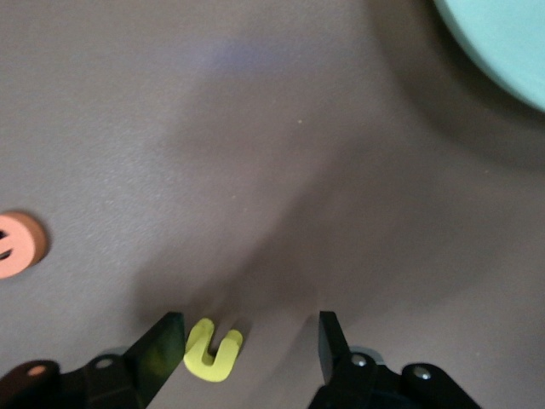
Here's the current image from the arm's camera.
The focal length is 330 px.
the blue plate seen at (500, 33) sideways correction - right by 10.5cm
